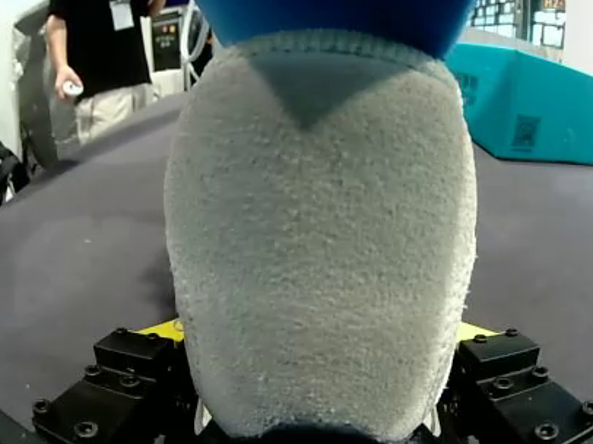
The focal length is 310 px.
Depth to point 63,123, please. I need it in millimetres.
1940 mm or so.
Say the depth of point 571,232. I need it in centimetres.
Roughly 18.5 cm from the viewpoint.
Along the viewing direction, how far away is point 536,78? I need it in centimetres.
Close to 25.5 cm.
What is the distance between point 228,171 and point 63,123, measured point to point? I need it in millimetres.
~2835 mm
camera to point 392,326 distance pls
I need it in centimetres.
5.0 cm.
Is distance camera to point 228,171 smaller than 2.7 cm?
nope
